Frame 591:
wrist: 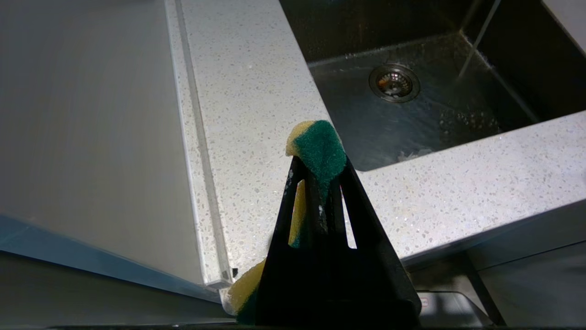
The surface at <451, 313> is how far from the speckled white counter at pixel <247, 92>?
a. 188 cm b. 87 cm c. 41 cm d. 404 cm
b
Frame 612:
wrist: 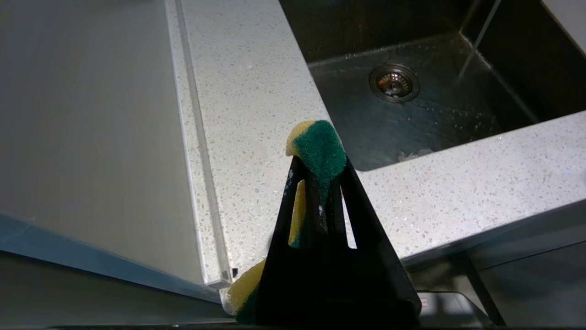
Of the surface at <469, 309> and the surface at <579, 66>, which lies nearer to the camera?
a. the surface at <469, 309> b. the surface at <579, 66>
b
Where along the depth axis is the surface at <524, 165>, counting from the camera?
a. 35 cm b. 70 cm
a
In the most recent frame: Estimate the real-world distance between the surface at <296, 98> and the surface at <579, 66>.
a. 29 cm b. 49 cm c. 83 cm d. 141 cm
b
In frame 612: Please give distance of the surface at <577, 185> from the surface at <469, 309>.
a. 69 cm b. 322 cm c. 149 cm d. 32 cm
a
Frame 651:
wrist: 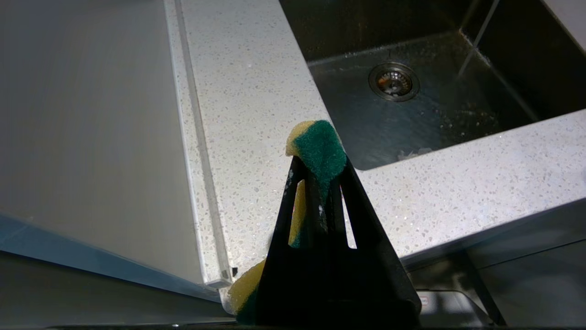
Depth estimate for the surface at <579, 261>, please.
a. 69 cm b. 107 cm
a
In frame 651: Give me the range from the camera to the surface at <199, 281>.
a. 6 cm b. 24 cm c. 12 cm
b
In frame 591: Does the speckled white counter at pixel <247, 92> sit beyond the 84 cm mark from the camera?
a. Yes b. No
b
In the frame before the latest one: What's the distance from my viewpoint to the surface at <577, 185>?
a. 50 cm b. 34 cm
b
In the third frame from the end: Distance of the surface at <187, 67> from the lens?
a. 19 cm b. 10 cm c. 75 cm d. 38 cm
d
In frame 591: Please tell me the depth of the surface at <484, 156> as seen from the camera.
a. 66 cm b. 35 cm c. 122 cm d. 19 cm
b
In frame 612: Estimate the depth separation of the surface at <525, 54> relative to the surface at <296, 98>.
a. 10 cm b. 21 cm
b
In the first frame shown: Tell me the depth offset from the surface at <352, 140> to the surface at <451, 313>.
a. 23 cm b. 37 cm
a
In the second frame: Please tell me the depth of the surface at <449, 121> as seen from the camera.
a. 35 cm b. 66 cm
b
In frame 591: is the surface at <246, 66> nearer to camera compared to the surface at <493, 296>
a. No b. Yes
b
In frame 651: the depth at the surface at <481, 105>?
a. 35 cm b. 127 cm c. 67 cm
c
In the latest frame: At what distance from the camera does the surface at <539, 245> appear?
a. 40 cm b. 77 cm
b
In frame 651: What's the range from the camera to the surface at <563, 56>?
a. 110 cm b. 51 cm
b
